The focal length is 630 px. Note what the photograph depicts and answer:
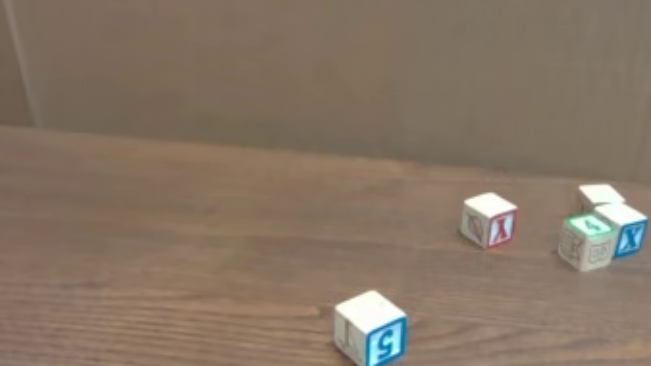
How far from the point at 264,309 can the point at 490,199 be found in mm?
194

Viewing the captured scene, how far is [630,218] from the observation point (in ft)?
1.470

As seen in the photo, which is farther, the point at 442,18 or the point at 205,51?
the point at 205,51

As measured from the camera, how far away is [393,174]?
599mm

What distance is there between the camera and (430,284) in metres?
0.429

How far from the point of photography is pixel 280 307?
1.346ft

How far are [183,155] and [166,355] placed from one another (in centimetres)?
30.4

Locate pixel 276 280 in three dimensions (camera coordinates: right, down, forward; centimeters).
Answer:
(-3.3, 6.8, 43.9)

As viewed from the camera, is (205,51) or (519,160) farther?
(205,51)

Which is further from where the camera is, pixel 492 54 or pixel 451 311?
pixel 492 54

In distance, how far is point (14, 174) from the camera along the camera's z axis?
605 millimetres

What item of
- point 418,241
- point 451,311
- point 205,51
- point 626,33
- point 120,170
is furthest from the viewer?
point 205,51

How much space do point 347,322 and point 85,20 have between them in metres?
0.486

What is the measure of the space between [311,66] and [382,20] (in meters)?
0.086

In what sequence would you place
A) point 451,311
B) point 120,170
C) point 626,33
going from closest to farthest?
point 451,311 → point 626,33 → point 120,170

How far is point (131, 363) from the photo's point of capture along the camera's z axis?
36.6 cm

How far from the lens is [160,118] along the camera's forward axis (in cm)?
70.9

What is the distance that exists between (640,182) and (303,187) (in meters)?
0.331

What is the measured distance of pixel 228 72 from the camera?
26.12 inches

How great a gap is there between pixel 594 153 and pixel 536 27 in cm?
13.6

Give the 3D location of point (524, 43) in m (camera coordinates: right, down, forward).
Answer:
(0.183, -0.128, 0.564)

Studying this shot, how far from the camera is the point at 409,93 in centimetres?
61.5

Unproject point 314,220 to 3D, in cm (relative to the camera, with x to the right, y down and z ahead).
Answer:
(-0.7, 3.1, 51.8)
